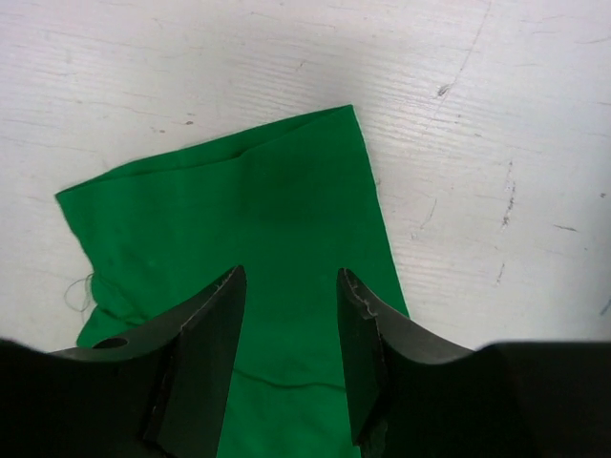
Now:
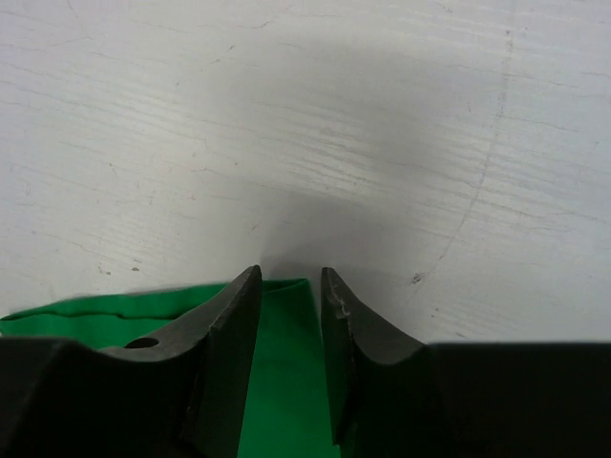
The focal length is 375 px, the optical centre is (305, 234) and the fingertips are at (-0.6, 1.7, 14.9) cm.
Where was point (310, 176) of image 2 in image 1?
[350, 10]
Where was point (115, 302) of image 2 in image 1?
[172, 159]
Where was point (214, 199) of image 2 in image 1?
[263, 42]
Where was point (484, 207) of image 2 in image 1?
[494, 20]
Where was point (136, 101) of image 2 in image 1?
out of view
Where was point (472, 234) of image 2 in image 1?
[484, 45]
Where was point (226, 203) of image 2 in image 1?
[275, 44]
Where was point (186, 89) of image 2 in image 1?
out of view
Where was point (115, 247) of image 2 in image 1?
[167, 104]
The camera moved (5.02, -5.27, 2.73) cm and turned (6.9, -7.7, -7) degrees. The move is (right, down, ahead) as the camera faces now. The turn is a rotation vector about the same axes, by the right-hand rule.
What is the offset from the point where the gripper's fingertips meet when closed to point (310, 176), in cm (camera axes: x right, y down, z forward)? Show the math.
In image 1: (350, 10)
Lens distortion: small
Without the rotation = (350, 10) rotated by (-6.9, 7.7, 7) degrees = (422, 72)
Parallax in x = 422 - 310 = 112 px
Pixels from centre = 422 - 305 = 117 px
Depth = (focal length * move right - pixels from centre * move ahead) / parallax = (375 * 5.02 - 117 * 2.73) / 112 = (1882.5 - 319.41) / 112 = 1563.09 / 112 = 14.0 cm
Right of the camera = (x - centre x) * depth / focal length = (310 - 305) * 14.0 / 375 = 0.2 cm
Down from the camera = (y - centre y) * depth / focal length = (176 - 234) * 14.0 / 375 = -2.2 cm
Offset = (right, down, depth) - fingertips = (0.2, -2.2, 14.0) - (-0.6, 1.7, 14.9) = (0.8, -3.9, -0.9) cm
Between the fingers? no
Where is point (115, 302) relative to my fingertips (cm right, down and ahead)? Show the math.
In image 1: (172, 159)
Lens distortion: small
Without the rotation = (172, 159) rotated by (-6.9, 7.7, 7) degrees = (235, 195)
Parallax in x = 235 - 115 = 120 px
Pixels from centre = 235 - 305 = -70 px
Depth = (focal length * move right - pixels from centre * move ahead) / parallax = (375 * 5.02 - (-70) * 2.73) / 120 = (1882.5 - (-191.1)) / 120 = 2073.6 / 120 = 17.3 cm
Right of the camera = (x - centre x) * depth / focal length = (115 - 305) * 17.3 / 375 = -8.8 cm
Down from the camera = (y - centre y) * depth / focal length = (302 - 234) * 17.3 / 375 = 3.1 cm
Offset = (right, down, depth) - fingertips = (-8.8, 3.1, 17.3) - (-0.6, 1.7, 14.9) = (-8.2, 1.4, 2.4) cm
Between the fingers? no
